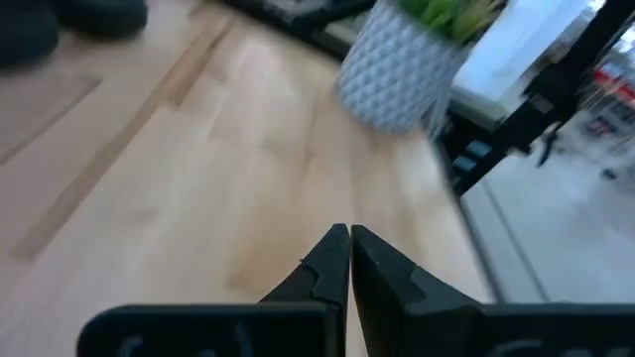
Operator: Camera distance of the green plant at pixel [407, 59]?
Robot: 32.2 cm.
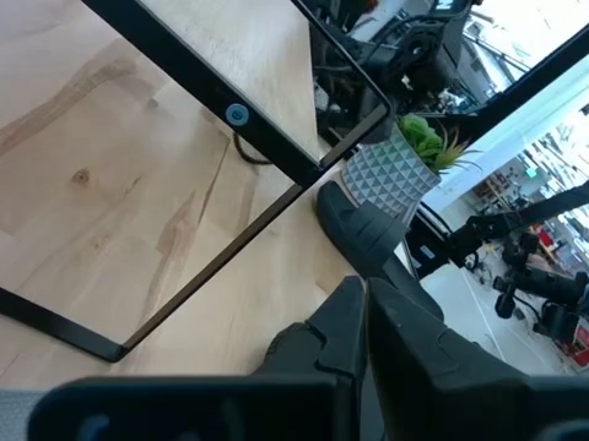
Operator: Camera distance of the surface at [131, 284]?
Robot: 24.4 cm.
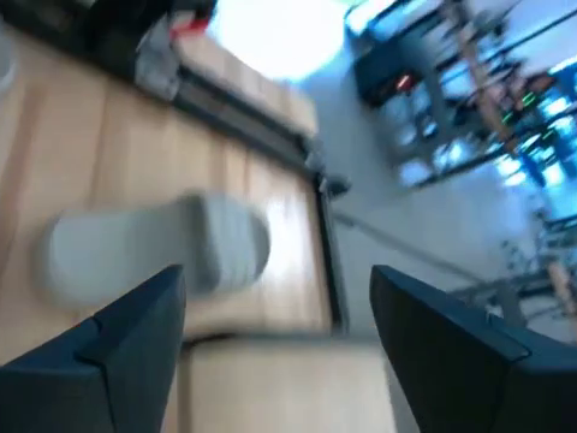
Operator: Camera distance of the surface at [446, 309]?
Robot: 7.9 cm.
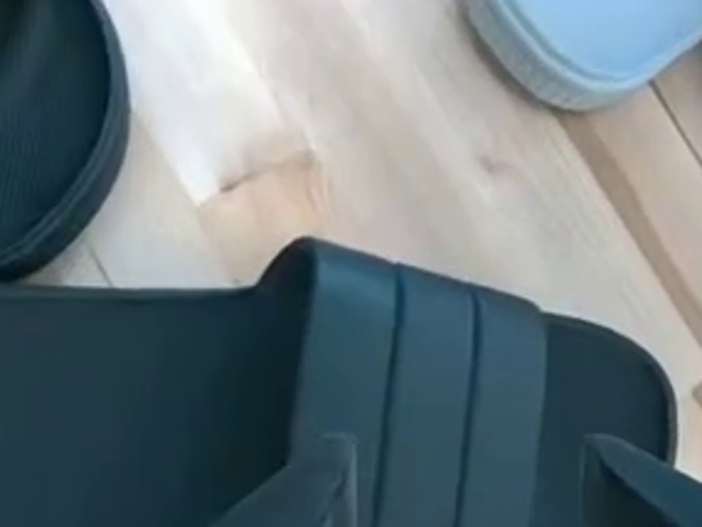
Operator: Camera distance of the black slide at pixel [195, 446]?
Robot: 22.1 cm.
